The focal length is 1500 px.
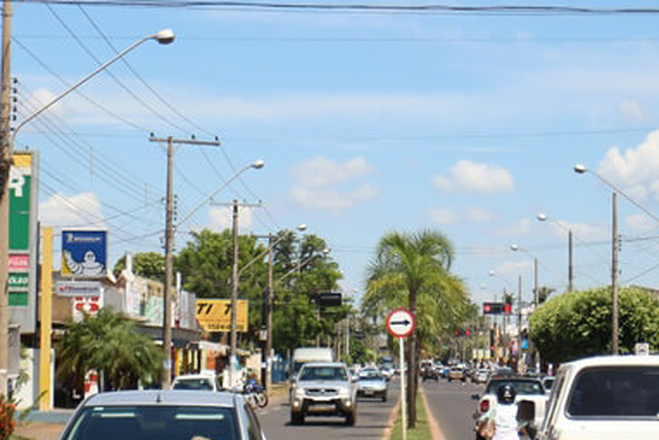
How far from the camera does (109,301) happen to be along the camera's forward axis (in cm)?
6076

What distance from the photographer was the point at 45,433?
39399mm

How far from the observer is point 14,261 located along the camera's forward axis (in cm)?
4525

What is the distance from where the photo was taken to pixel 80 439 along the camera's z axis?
1255 cm

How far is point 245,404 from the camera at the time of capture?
13476 mm

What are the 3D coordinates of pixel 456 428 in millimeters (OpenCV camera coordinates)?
(3857, 6361, 45465)

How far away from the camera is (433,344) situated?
171ft

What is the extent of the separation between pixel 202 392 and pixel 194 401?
67cm

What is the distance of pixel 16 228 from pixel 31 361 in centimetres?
910

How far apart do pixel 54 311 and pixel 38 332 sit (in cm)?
281

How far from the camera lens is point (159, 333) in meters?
72.6

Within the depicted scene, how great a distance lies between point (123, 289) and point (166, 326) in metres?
13.4

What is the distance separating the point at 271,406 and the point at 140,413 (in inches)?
2154

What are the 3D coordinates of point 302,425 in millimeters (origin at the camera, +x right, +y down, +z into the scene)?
(-838, 6408, 46820)

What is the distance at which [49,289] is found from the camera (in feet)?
171

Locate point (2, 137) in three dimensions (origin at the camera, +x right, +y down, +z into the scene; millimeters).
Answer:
(-6845, -1724, 32172)

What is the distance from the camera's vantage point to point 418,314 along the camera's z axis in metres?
47.9

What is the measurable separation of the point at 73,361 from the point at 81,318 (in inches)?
73.9
